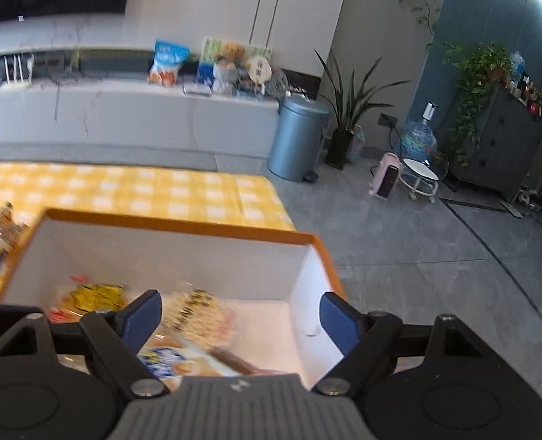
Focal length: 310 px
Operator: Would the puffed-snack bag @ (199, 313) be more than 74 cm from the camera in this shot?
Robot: No
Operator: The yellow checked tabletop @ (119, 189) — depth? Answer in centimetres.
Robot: Depth: 50.8 cm.
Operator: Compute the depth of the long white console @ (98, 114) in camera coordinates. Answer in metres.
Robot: It's about 1.343 m away.
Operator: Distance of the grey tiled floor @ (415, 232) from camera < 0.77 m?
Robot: No
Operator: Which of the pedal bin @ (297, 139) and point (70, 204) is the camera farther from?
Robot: I think the pedal bin @ (297, 139).
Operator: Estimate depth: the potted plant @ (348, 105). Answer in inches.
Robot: I'd estimate 69.2 in.
